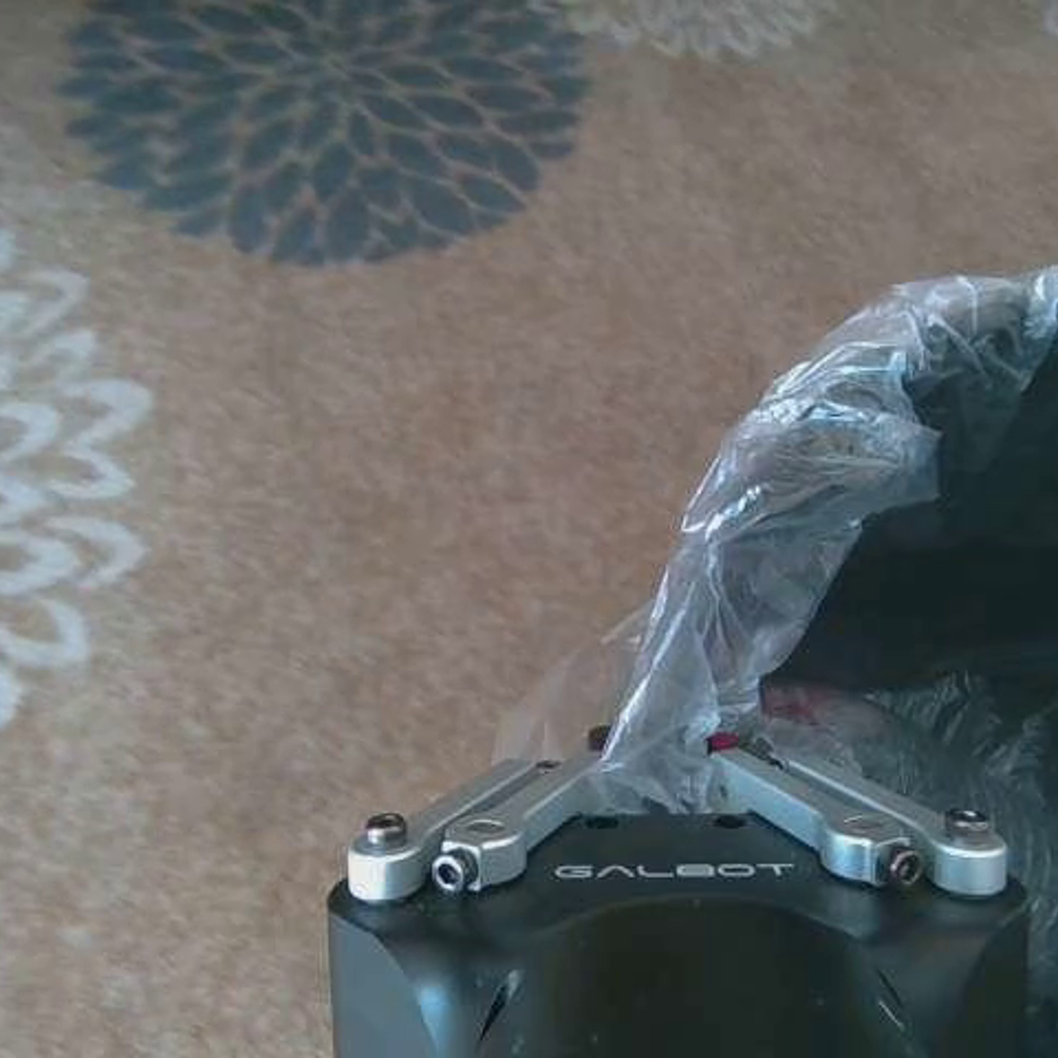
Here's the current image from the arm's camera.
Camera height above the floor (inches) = 18.9
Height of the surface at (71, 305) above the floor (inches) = 0.0
